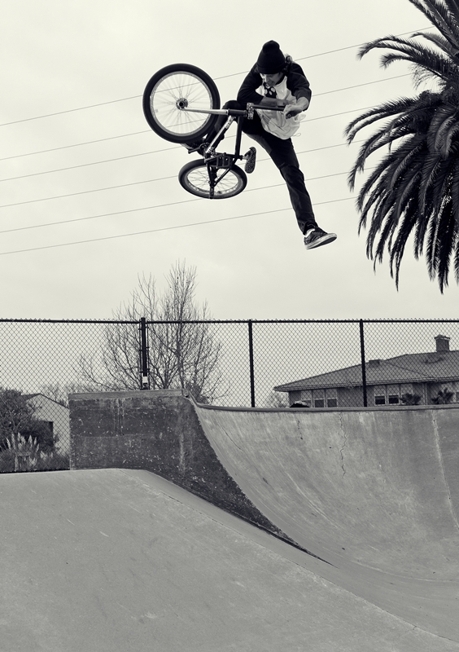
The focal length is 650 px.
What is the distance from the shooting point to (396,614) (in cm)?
439

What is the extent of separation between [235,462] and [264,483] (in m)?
0.36

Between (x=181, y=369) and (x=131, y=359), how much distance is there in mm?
1244

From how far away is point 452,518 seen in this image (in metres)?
6.81

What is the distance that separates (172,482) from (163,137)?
328cm

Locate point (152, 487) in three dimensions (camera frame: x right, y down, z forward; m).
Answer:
(-0.65, 1.37, 5.50)

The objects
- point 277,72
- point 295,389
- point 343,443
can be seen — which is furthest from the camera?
point 295,389

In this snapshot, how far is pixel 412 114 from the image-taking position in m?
15.0

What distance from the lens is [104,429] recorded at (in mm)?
6320

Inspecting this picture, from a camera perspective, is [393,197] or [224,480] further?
[393,197]

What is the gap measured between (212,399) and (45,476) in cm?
839

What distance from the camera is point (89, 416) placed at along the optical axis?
6.37m

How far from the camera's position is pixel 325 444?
25.4 ft

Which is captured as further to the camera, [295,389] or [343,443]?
[295,389]

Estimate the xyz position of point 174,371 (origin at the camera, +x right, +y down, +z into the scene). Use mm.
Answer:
(-1320, 1085, 15531)

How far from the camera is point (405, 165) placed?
49.5ft

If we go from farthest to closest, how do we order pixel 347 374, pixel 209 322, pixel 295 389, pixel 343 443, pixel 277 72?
pixel 347 374 → pixel 295 389 → pixel 209 322 → pixel 343 443 → pixel 277 72

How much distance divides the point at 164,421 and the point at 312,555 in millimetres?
1866

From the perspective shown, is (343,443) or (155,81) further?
(343,443)

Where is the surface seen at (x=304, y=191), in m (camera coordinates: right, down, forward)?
(0.72, -1.28, 6.20)

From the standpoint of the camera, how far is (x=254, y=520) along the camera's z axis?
226 inches

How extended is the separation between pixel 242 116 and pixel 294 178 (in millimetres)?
744

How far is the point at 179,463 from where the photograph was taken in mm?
6102
